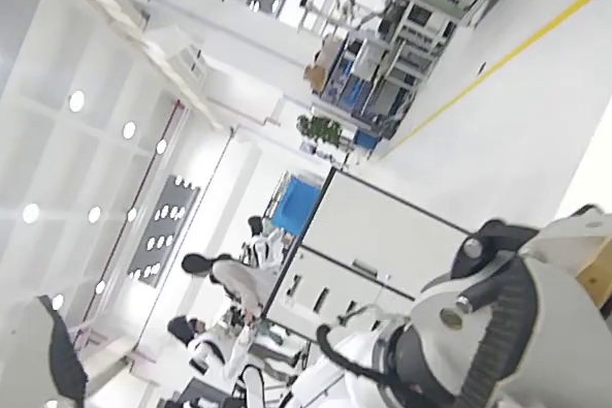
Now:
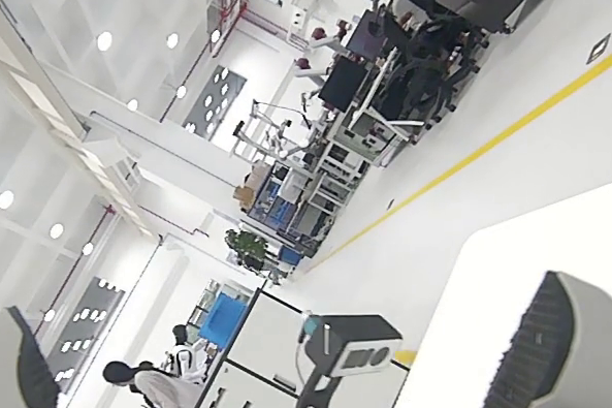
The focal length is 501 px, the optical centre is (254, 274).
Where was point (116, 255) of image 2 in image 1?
[189, 151]
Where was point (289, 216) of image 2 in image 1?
[364, 95]
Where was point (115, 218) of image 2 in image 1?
[184, 113]
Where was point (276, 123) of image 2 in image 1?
out of view
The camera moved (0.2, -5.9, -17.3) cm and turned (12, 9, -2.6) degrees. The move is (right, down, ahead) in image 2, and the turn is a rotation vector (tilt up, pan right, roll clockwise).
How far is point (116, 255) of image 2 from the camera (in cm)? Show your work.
In image 1: (189, 151)
Lens distortion: small
With the camera's turn undone = (189, 151) rotated by (-12, -9, 2.6) degrees = (113, 252)
Shift in x = 113 − 116 = -3 px, too small to triangulate
Depth by eye ≈ 651.1 cm
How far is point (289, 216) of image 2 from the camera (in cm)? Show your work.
In image 1: (364, 95)
Lens distortion: small
With the camera's turn undone = (364, 95) rotated by (-12, -9, 2.6) degrees = (285, 212)
Shift in x = 285 − 289 = -4 px, too small to triangulate
Depth by eye ≈ 570.1 cm
